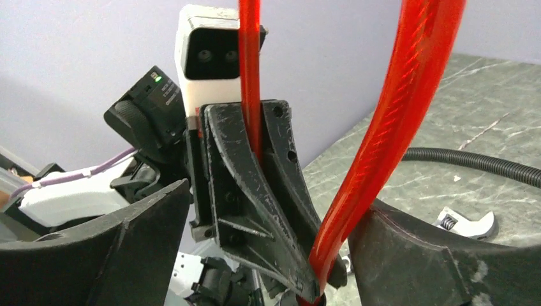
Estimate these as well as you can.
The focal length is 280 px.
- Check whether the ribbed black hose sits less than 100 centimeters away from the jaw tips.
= yes
